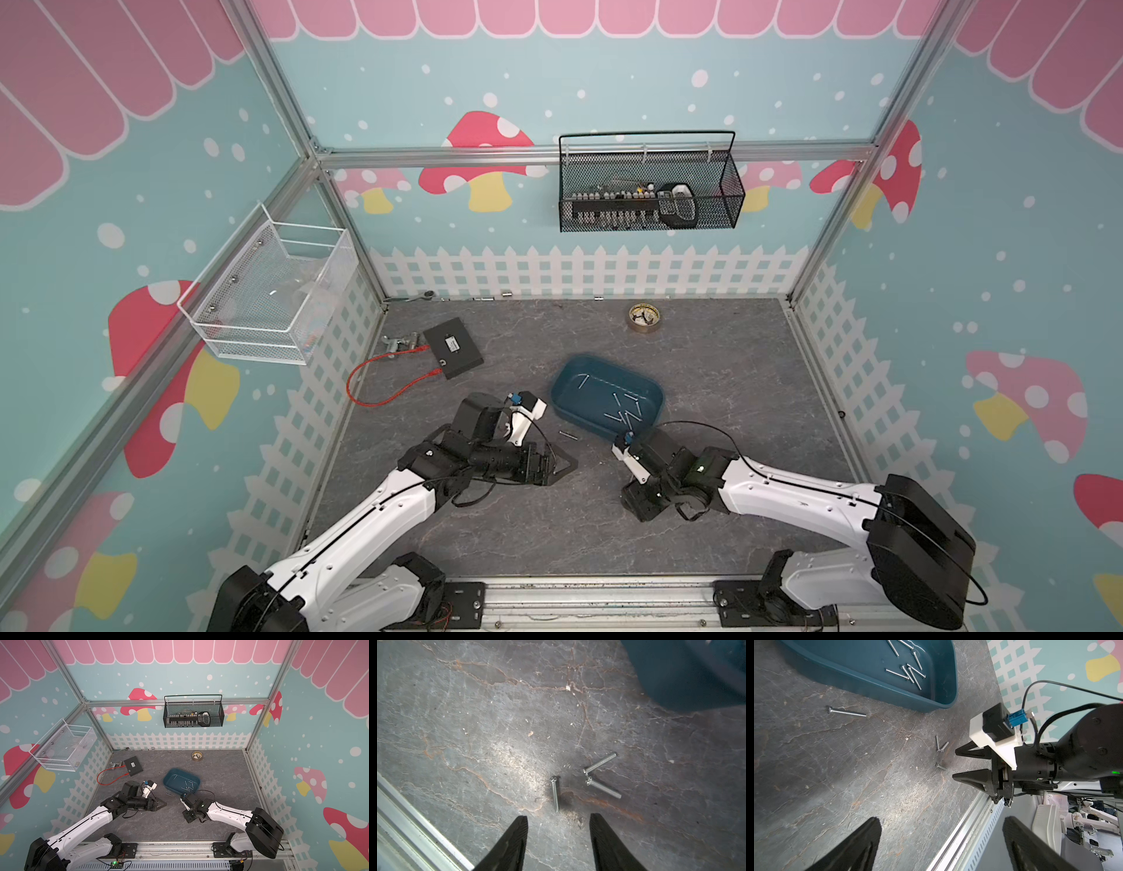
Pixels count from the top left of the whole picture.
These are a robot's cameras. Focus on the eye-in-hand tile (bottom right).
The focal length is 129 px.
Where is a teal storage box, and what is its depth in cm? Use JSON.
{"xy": [873, 686], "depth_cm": 15.0}
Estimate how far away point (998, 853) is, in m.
0.40
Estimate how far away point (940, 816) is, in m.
0.27
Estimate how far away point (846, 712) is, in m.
0.18
